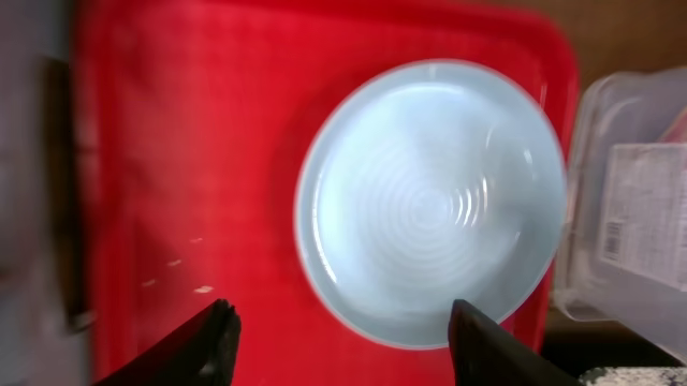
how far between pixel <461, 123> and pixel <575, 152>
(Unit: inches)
~3.5 inches.
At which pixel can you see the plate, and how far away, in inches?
<430, 204>, 9.4 inches
